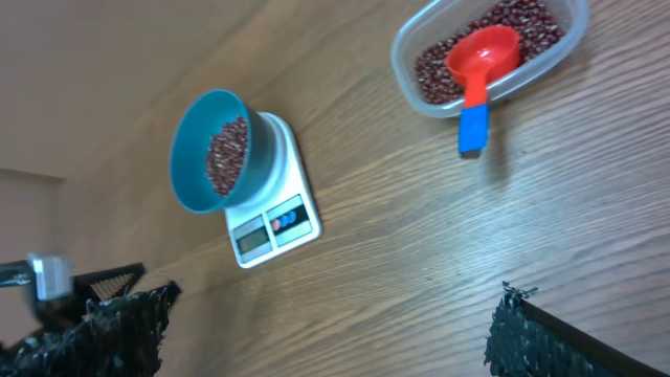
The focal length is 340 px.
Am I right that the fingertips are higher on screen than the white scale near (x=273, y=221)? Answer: no
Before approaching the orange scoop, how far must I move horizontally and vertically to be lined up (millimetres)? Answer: 148 mm right; 48 mm up
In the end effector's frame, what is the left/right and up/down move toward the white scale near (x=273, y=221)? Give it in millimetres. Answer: 84 mm left; 171 mm down
